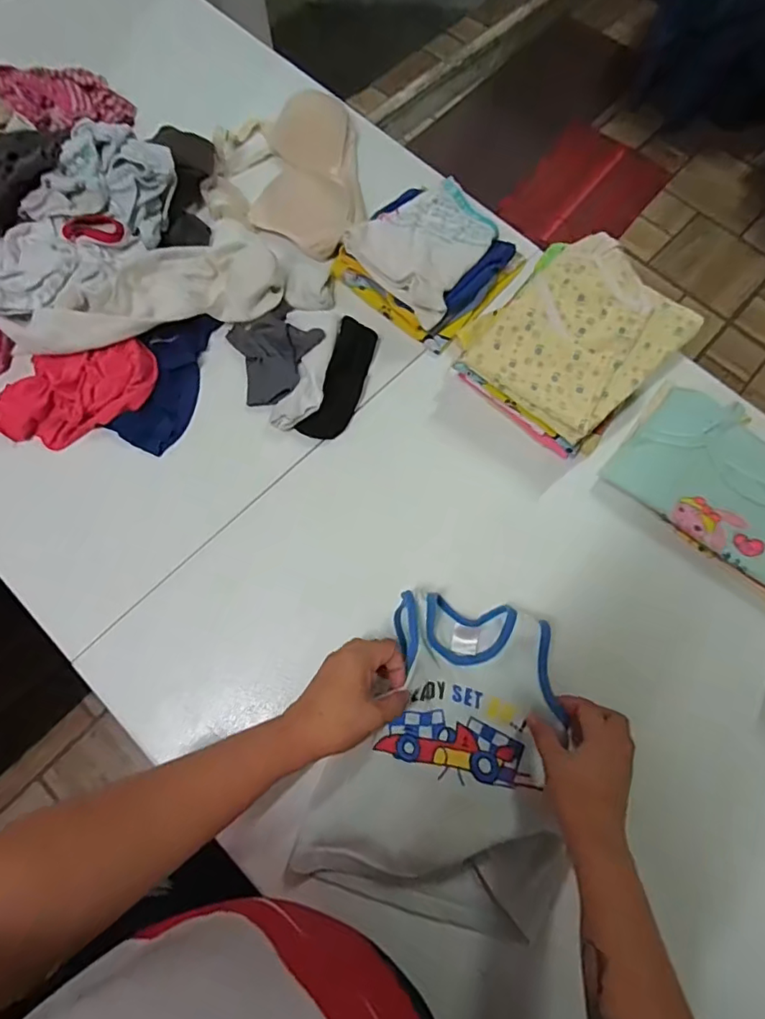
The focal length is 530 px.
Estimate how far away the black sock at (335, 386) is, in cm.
62.4
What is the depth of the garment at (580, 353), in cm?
57.1
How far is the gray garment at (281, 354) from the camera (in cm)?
62.5
